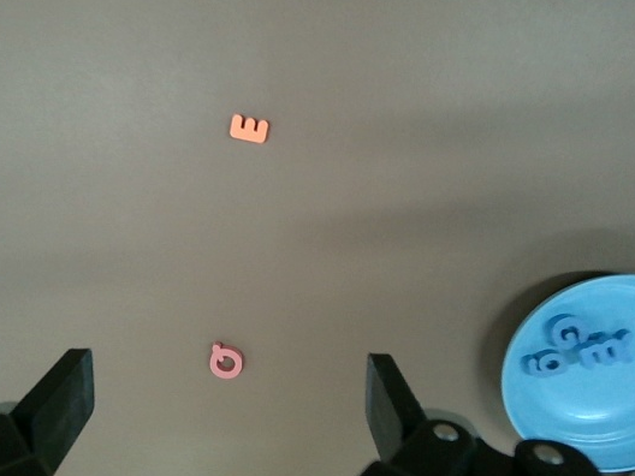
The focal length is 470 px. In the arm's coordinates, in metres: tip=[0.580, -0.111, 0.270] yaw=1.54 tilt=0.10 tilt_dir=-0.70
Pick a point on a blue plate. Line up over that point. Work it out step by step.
Blue plate: at (573, 360)
Where the gripper would land: (266, 218)
Error right in the picture: about 0.290 m
Error up in the picture: about -0.139 m
Picture right, in the arm's axes = (cos(yaw), sin(yaw)) = (cos(1.54), sin(1.54)) = (0.031, 1.000)
Picture up, in the arm's axes = (-sin(yaw), cos(yaw)) = (-1.000, 0.031)
Move = error right * picture right + error up * picture up = 0.290 * (0.031, 1.000) + (-0.139) * (-1.000, 0.031) = (0.148, 0.286) m
Goal = tip + move = (0.580, -0.111) + (0.148, 0.286) = (0.728, 0.175) m
Distance to move = sqrt(0.148^2 + 0.286^2) = 0.322 m
Lined up before moving (within 0.02 m)? 0.322 >= 0.02, so no
